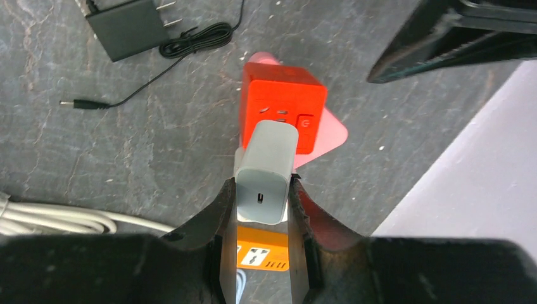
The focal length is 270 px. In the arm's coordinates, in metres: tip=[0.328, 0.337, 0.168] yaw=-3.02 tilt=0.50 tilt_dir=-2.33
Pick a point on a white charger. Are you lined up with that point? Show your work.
White charger: at (263, 171)
Spot straight below the gripper: (264, 183)
Gap right in the picture ≈ -0.005 m
Gap up in the picture ≈ 0.017 m
Picture right, in the arm's axes = (cos(yaw), sin(yaw)) = (cos(-3.02), sin(-3.02)) = (-0.993, -0.121)
Picture up, in the arm's axes = (-sin(yaw), cos(yaw)) = (0.121, -0.993)
Move = gap right * picture right + gap up * picture up = -0.005 * (-0.993, -0.121) + 0.017 * (0.121, -0.993) = (0.007, -0.016) m
Goal = tip + move = (0.328, 0.337) + (0.007, -0.016) = (0.335, 0.321) m
Length of the move = sqrt(0.007^2 + (-0.016)^2) = 0.017 m
Lined up (within 0.02 m)? 0.017 < 0.02, so yes
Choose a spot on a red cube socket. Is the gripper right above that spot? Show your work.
Red cube socket: at (284, 94)
Spot straight below the gripper: (264, 183)
Gap right in the picture ≈ 0.042 m
Gap up in the picture ≈ 0.022 m
Picture right, in the arm's axes = (cos(yaw), sin(yaw)) = (cos(-3.02), sin(-3.02)) = (-0.993, -0.121)
Picture up, in the arm's axes = (-sin(yaw), cos(yaw)) = (0.121, -0.993)
Move = gap right * picture right + gap up * picture up = 0.042 * (-0.993, -0.121) + 0.022 * (0.121, -0.993) = (-0.039, -0.027) m
Goal = tip + move = (0.328, 0.337) + (-0.039, -0.027) = (0.289, 0.310) m
Length of the move = sqrt((-0.039)^2 + (-0.027)^2) = 0.047 m
Lined up (within 0.02 m)? 0.047 >= 0.02, so no
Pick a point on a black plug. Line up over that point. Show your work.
Black plug: at (127, 25)
Spot straight below the gripper: (264, 183)
Gap right in the picture ≈ -0.054 m
Gap up in the picture ≈ 0.065 m
Picture right, in the arm's axes = (cos(yaw), sin(yaw)) = (cos(-3.02), sin(-3.02)) = (-0.993, -0.121)
Picture up, in the arm's axes = (-sin(yaw), cos(yaw)) = (0.121, -0.993)
Move = gap right * picture right + gap up * picture up = -0.054 * (-0.993, -0.121) + 0.065 * (0.121, -0.993) = (0.061, -0.058) m
Goal = tip + move = (0.328, 0.337) + (0.061, -0.058) = (0.389, 0.279) m
Length of the move = sqrt(0.061^2 + (-0.058)^2) = 0.084 m
Lined up before moving (within 0.02 m)? 0.084 >= 0.02, so no
